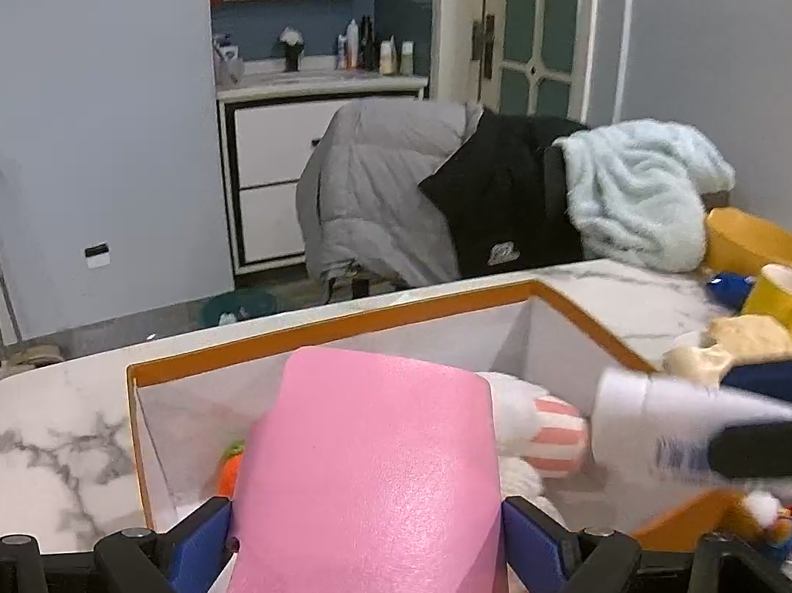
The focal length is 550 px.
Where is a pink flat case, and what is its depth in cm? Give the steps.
Pixel: (372, 493)
Endpoints: (233, 512), (501, 499)
Apparent span = √((501 - 233)² + (512 - 499)²) = 268 px
Real span ≈ 6.9 cm
Depth = focal length × real span / apparent span = 550 × 6.9 / 268 = 14.2 cm
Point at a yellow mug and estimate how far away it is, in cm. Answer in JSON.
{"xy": [781, 302], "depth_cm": 48.8}
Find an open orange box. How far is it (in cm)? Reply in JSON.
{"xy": [342, 328], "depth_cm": 34.8}
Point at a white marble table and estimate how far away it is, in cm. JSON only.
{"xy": [40, 442], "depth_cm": 40.6}
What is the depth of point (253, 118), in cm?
168.1
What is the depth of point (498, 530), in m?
0.134
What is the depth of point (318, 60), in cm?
209.1
